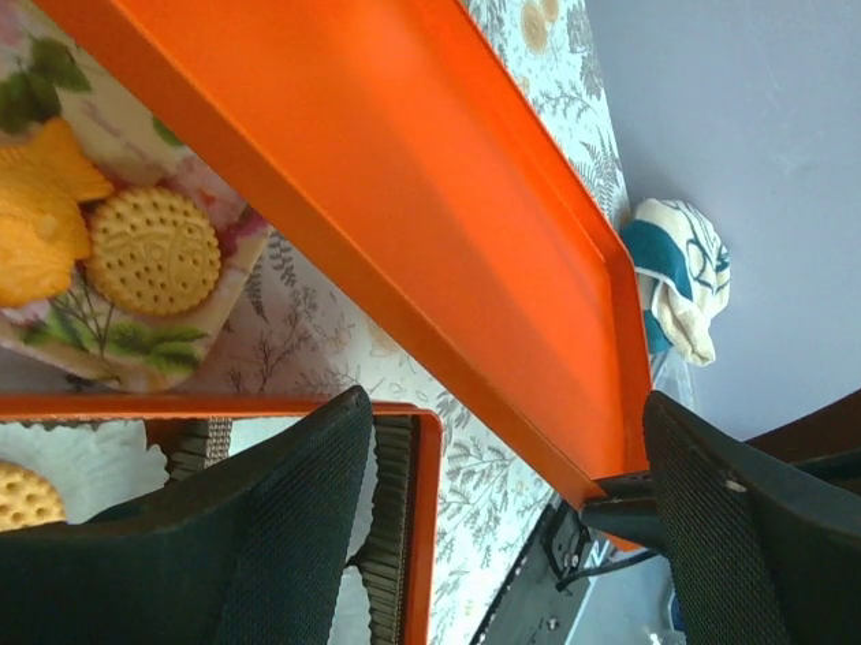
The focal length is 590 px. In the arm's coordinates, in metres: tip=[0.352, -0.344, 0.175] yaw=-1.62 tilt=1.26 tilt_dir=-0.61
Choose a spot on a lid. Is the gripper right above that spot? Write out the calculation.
Lid: pixel (387, 167)
Going straight down, the gripper lands at: (184, 382)
Error right in the image ≈ 0.018 m
Error up in the image ≈ 0.075 m
Image right, in the arm's axes = (cos(yaw), sin(yaw)) = (cos(-1.62), sin(-1.62)) = (-0.049, -0.999)
Image up, in the arm's axes = (-sin(yaw), cos(yaw)) = (0.999, -0.049)
Move = error right * image right + error up * image up = 0.018 * (-0.049, -0.999) + 0.075 * (0.999, -0.049) = (0.074, -0.022) m
Goal = tip + move = (0.352, -0.344) + (0.074, -0.022) = (0.426, -0.366) m
Distance to move = sqrt(0.074^2 + (-0.022)^2) = 0.077 m
Lined up (within 0.02 m)? 0.077 >= 0.02, so no
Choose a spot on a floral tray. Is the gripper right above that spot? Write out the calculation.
Floral tray: pixel (194, 317)
Going straight down, the gripper lands at: (184, 382)
Error right in the image ≈ 0.006 m
Error up in the image ≈ 0.026 m
Image right, in the arm's axes = (cos(yaw), sin(yaw)) = (cos(-1.62), sin(-1.62)) = (-0.049, -0.999)
Image up, in the arm's axes = (-sin(yaw), cos(yaw)) = (0.999, -0.049)
Move = error right * image right + error up * image up = 0.006 * (-0.049, -0.999) + 0.026 * (0.999, -0.049) = (0.026, -0.007) m
Goal = tip + move = (0.352, -0.344) + (0.026, -0.007) = (0.378, -0.351) m
Distance to move = sqrt(0.026^2 + (-0.007)^2) = 0.027 m
Lined up (within 0.02 m)? 0.027 >= 0.02, so no
